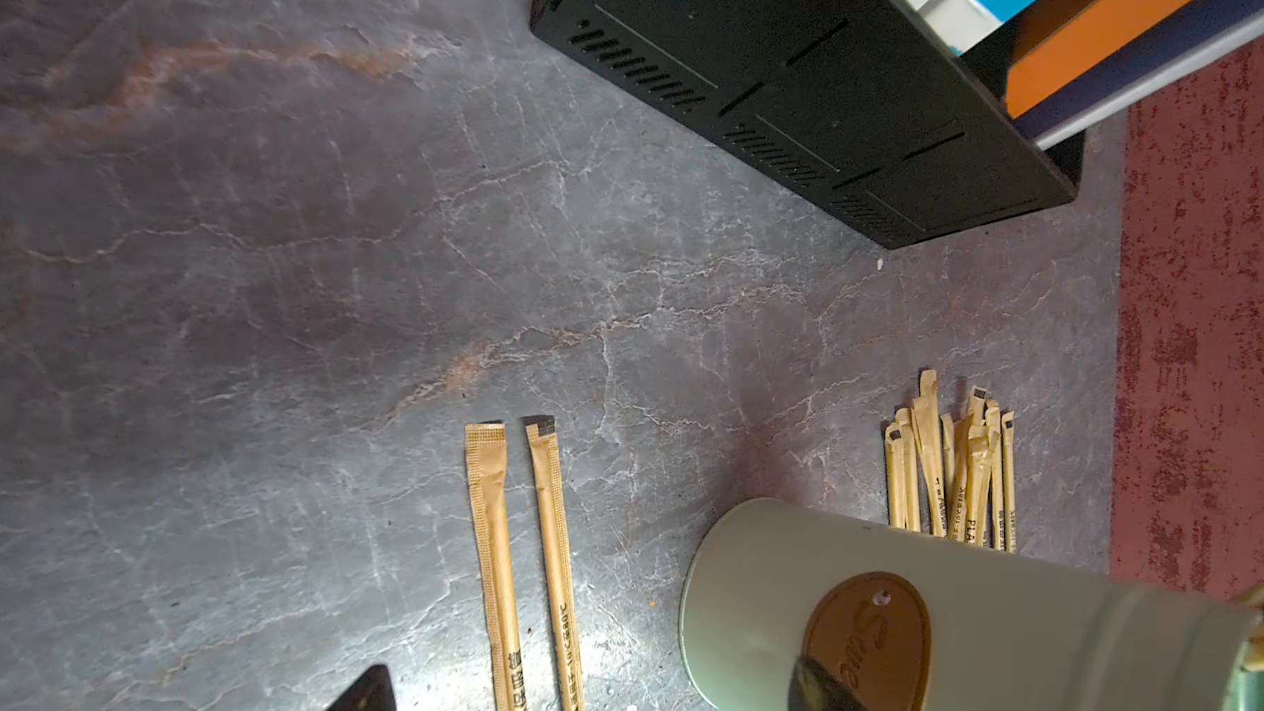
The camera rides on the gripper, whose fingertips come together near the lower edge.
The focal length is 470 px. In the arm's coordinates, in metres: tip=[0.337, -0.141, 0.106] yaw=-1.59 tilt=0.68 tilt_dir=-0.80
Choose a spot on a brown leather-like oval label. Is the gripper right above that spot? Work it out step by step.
Brown leather-like oval label: pixel (870, 634)
Spot straight below the gripper: (468, 560)
Offset right in the picture ≈ 0.110 m
Offset up in the picture ≈ -0.018 m
Picture right, in the arm's axes = (cos(yaw), sin(yaw)) = (cos(-1.59), sin(-1.59)) = (-0.019, -1.000)
Picture up, in the arm's axes = (-sin(yaw), cos(yaw)) = (1.000, -0.019)
Move = offset right × picture right + offset up × picture up = 0.110 × (-0.019, -1.000) + (-0.018) × (1.000, -0.019) = (-0.020, -0.110) m
New position = tip + move = (0.337, -0.141) + (-0.020, -0.110) = (0.317, -0.251) m
Length of the move = √((-0.020)² + (-0.110)²) = 0.112 m
Lined up (within 0.02 m)? 0.112 ≥ 0.02, so no
